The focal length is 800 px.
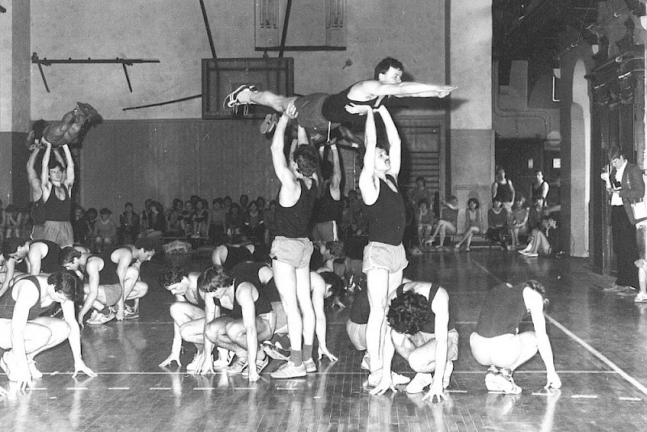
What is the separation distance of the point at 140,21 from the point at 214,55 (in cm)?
223

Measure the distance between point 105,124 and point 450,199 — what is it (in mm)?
7171

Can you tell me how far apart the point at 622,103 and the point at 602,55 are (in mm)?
884

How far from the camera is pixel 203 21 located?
1645 cm

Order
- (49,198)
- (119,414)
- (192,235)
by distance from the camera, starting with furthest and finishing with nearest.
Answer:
(192,235) > (49,198) > (119,414)

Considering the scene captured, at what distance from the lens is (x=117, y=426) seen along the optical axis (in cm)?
424

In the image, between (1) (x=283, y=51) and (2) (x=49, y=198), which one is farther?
(1) (x=283, y=51)

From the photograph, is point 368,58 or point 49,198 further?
point 368,58

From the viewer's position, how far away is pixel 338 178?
830 centimetres

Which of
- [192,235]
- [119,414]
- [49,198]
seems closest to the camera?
[119,414]

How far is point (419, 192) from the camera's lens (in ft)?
49.7

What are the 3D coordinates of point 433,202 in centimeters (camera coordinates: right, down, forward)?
(214, -26, 1566)

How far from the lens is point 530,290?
462 cm

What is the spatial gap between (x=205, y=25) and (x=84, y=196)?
427 centimetres

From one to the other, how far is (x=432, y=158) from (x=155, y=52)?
6.05 metres

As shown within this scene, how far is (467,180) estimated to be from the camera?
15.7 meters

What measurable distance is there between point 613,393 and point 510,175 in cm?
1727

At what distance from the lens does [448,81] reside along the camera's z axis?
15.9m

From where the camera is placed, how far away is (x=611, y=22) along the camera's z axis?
9742 millimetres

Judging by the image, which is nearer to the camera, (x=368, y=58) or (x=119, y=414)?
(x=119, y=414)

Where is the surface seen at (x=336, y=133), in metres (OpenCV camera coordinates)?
(0.13, -0.82, 8.03)

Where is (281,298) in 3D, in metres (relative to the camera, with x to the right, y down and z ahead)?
(-0.29, 0.56, 5.52)

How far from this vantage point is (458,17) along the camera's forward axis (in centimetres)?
1562
